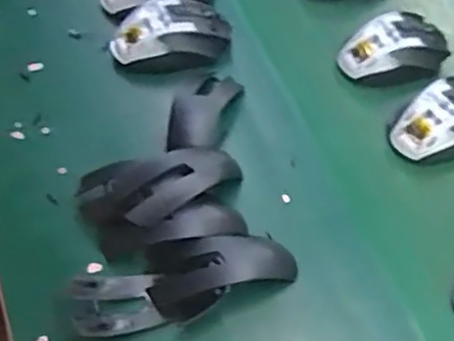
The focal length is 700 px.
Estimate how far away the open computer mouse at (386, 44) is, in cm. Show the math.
Endpoints: (336, 61), (448, 44)
True size: about 11.8 cm
Size in the image = sqrt((448 - 336)^2 + (61 - 44)^2) = 113 px
Depth = focal length * true size / size in the image = 700 * 11.8 / 113 = 73.1 cm
